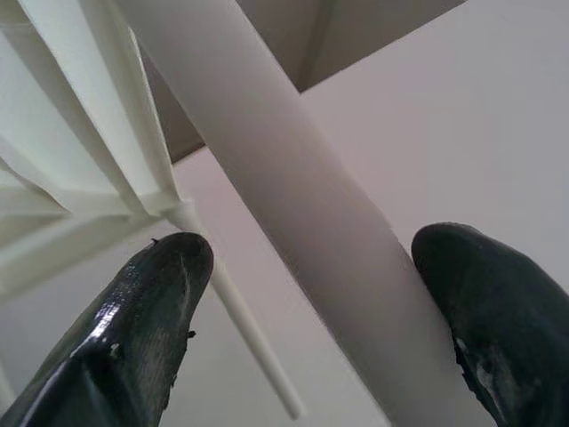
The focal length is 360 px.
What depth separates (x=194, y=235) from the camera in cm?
8.8

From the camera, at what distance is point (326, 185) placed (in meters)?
0.087

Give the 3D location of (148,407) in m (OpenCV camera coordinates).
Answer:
(-0.024, 0.036, 0.064)

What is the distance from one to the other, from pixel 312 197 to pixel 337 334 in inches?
1.36

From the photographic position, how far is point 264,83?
0.296 ft

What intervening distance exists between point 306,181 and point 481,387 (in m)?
0.056

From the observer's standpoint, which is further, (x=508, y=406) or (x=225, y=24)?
(x=225, y=24)

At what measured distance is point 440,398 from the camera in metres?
0.077

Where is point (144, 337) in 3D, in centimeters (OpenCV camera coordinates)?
(-2.4, 2.3, 6.3)

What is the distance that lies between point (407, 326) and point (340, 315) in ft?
0.051

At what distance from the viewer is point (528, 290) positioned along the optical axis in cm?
6.5

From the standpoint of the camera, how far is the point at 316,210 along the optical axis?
0.086 meters

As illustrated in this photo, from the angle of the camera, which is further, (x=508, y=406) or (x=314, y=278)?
(x=314, y=278)

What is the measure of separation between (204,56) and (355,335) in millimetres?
77

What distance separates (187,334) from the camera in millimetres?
85

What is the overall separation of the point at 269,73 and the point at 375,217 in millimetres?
45

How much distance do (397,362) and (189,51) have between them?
0.293ft

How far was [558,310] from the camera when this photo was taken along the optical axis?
0.197ft

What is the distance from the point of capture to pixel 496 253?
74 millimetres

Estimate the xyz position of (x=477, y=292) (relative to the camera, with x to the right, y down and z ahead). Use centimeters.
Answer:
(3.9, 1.7, 7.2)

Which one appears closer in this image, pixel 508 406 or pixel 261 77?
pixel 508 406
